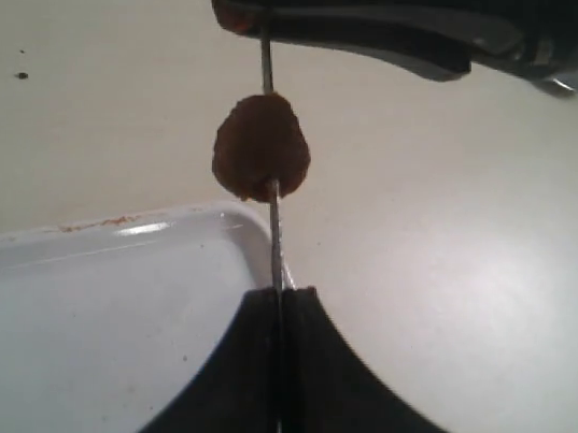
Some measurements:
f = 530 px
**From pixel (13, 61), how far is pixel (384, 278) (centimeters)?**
26.1cm

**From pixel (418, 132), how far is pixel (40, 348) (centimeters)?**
35.3cm

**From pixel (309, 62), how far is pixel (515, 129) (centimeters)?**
26.8cm

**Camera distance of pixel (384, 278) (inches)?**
14.2in

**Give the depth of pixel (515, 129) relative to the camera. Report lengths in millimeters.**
576mm

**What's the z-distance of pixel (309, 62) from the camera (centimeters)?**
43.4cm

